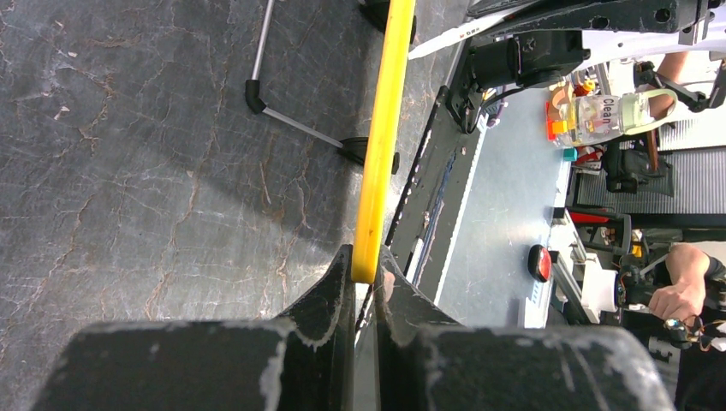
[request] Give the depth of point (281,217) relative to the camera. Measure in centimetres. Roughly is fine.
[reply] Close to 31 centimetres.
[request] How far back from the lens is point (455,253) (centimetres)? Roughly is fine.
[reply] 52 centimetres.
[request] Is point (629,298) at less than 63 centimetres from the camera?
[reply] No.
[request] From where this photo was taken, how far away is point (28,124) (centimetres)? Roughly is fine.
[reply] Somewhere near 19 centimetres.
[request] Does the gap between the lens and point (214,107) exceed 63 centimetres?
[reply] No.
